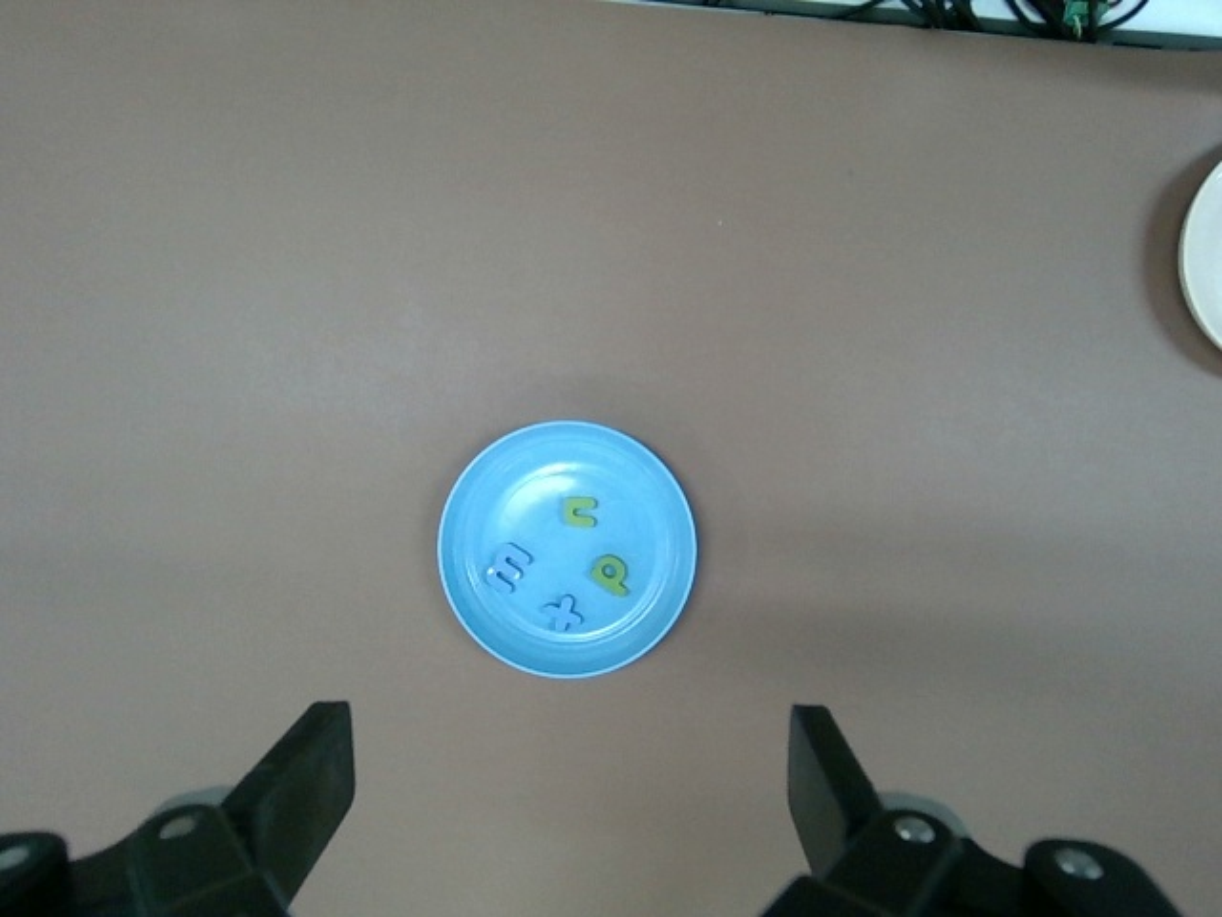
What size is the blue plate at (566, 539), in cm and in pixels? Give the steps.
True span: about 19.9 cm
Edges: (438, 550), (695, 550)
Span in the image = 695 - 438 = 257 px
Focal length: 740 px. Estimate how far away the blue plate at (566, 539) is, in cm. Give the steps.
Depth = focal length * true span / span in the image = 740 * 19.9 / 257 = 57.3 cm
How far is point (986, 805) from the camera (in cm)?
59.6
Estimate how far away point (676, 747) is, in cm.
59.8
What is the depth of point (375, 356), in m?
0.593
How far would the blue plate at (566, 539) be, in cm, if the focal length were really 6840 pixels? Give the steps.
Depth = focal length * true span / span in the image = 6840 * 19.9 / 257 = 529.6 cm
